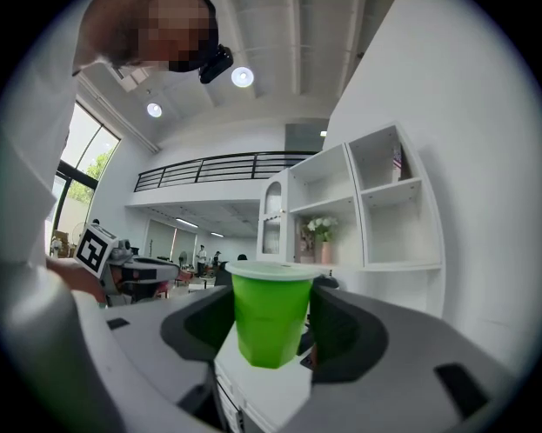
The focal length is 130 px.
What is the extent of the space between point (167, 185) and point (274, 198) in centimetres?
417.9

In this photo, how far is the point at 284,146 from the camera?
3217 mm

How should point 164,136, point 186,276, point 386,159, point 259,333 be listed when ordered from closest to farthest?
point 259,333 < point 386,159 < point 164,136 < point 186,276

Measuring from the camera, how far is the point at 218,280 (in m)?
2.095

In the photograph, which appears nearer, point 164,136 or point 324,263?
point 324,263

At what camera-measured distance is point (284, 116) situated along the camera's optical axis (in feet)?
10.581

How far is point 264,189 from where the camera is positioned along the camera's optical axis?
107.7 centimetres

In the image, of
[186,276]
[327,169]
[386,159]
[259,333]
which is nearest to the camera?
[259,333]

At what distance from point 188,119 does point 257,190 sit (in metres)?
4.451

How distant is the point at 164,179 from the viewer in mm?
3567

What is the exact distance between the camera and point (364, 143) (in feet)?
1.812

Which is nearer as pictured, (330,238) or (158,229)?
(330,238)

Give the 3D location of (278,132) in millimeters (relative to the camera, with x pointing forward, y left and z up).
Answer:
(3322, -213, 2353)

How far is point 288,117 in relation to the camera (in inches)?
127.01

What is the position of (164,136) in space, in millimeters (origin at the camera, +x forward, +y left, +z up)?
(3944, 4221, 3179)

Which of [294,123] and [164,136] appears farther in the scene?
[164,136]

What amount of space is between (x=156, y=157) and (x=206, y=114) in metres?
2.668

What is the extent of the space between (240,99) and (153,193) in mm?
4155

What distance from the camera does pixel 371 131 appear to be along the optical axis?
0.485 m

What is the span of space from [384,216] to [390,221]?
0.122 ft

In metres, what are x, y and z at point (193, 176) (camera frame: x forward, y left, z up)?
(3.292, 2.155, 1.108)

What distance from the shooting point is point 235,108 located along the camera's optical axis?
11.574 feet

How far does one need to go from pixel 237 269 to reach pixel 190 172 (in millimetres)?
4205
